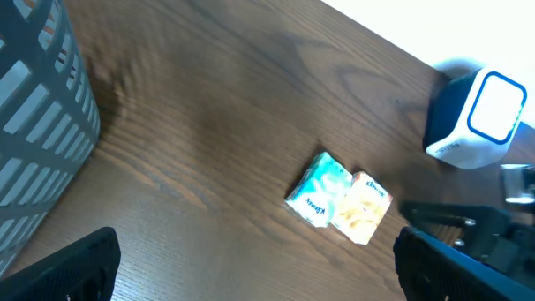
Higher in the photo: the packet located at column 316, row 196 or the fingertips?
the packet located at column 316, row 196
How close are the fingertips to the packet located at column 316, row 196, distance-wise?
approx. 9.7in
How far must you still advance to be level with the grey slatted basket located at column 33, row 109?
approx. 4.1in
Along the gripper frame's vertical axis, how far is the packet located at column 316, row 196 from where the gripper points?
down by 5.0in
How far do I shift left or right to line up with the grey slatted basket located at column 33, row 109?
left by 5.6in
